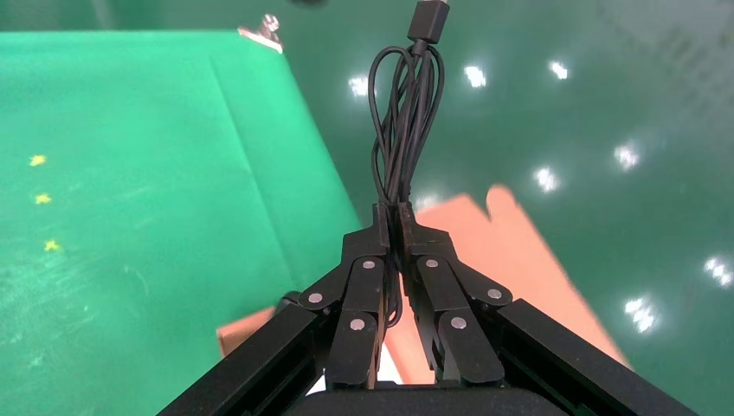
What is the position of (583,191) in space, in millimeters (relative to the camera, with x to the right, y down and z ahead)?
(352, -35, 616)

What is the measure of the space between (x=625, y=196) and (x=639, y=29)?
1.420 ft

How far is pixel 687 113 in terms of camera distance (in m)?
0.729

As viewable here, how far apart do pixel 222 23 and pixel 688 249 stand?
2.750 ft

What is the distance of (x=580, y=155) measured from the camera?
646 mm

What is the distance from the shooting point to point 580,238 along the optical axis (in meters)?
0.570

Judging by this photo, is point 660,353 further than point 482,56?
No

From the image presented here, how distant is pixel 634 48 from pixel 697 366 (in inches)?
24.28

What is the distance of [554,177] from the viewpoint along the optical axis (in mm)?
620

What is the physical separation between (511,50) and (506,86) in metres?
0.092

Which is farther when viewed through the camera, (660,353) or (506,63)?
(506,63)

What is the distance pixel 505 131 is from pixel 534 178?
4.06 inches

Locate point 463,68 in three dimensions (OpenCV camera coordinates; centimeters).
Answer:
(18.0, -27.5, 72.2)

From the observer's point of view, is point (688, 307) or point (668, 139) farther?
point (668, 139)

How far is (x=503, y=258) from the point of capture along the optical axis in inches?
19.04

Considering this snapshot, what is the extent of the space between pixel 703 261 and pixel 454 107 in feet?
1.511

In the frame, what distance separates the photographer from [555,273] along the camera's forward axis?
19.61 inches

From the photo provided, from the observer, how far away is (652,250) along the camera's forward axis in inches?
22.84

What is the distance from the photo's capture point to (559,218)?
1.917 ft

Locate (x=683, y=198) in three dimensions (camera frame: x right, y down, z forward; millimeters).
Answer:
(525, -22, 625)

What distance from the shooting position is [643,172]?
2.117 feet
